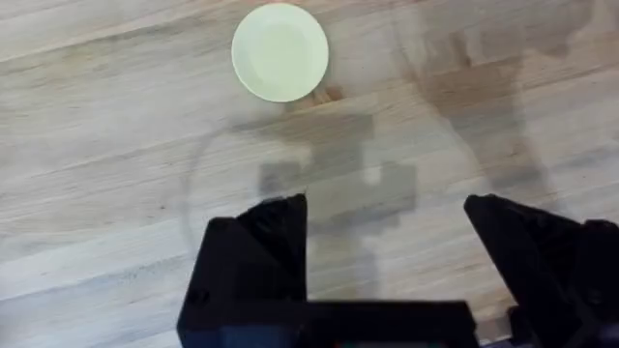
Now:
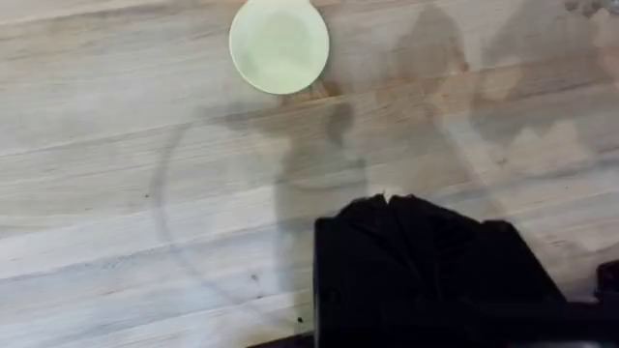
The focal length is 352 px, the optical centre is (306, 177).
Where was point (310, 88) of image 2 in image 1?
[313, 94]
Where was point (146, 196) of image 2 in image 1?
[162, 208]
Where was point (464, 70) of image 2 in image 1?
[466, 65]
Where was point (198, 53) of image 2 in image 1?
[203, 68]
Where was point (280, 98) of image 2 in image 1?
[284, 105]
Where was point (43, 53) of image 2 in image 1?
[60, 79]
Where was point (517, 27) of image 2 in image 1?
[519, 18]
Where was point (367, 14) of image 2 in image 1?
[364, 18]
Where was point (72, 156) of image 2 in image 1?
[91, 173]
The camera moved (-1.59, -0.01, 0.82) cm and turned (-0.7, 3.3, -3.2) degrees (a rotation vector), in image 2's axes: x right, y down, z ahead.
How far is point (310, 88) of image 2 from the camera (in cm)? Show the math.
Same point in image 1: (313, 94)
Lens distortion: small
Without the rotation = (313, 94) rotated by (0.7, -3.3, 3.2) degrees = (297, 89)
Shift in x = 297 − 310 = -13 px
Pixels from centre = 297 − 306 = -9 px
Depth = (focal length × move right − pixels from centre × move ahead) ÷ shift = (352 × (-1.59) − (-9) × 0.82) ÷ (-13) = (-559.68 − (-7.38)) ÷ (-13) = -552.3 ÷ (-13) = 42.5 cm
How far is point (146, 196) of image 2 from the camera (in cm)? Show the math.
Same point in image 1: (162, 208)
Lens distortion: small
Without the rotation = (162, 208) rotated by (0.7, -3.3, 3.2) degrees = (136, 196)
Shift in x = 136 − 146 = -10 px
Pixels from centre = 136 − 306 = -170 px
Depth = (focal length × move right − pixels from centre × move ahead) ÷ shift = (352 × (-1.59) − (-170) × 0.82) ÷ (-10) = (-559.68 − (-139.4)) ÷ (-10) = -420.28 ÷ (-10) = 42.0 cm
